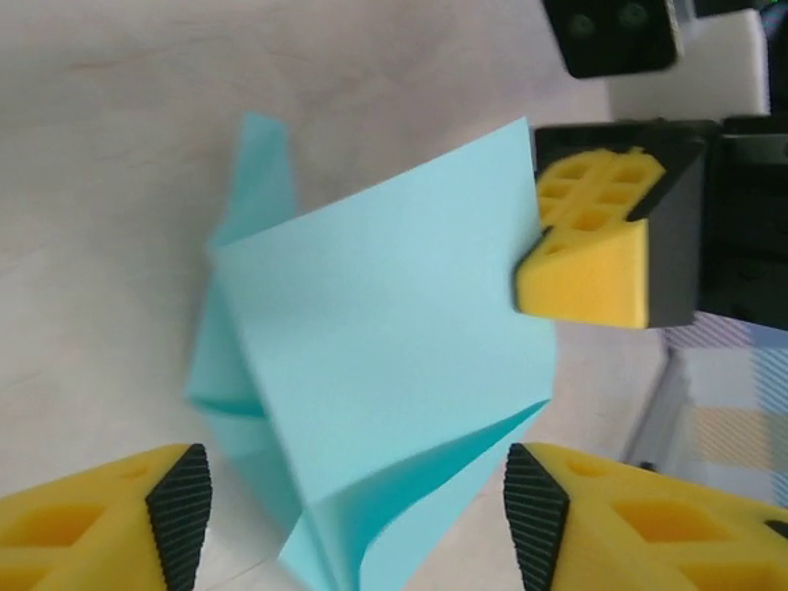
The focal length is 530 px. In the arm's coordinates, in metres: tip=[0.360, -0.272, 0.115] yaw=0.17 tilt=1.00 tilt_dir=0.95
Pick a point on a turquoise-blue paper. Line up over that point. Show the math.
Turquoise-blue paper: at (369, 371)
Going straight down, the gripper lands at: (118, 430)
Error right in the image ≈ 0.040 m
Error up in the image ≈ 0.016 m
Image right, in the arm's axes = (cos(yaw), sin(yaw)) = (cos(0.17), sin(0.17)) = (0.986, 0.169)
Image up, in the arm's axes = (-sin(yaw), cos(yaw)) = (-0.169, 0.986)
Move = error right × image right + error up × image up = 0.040 × (0.986, 0.169) + 0.016 × (-0.169, 0.986) = (0.037, 0.023) m
Target = tip + move = (0.360, -0.272) + (0.037, 0.023) = (0.397, -0.249) m
Length of the move = √(0.037² + 0.023²) = 0.044 m
Already lined up (within 0.02 m)? 0.044 ≥ 0.02, so no
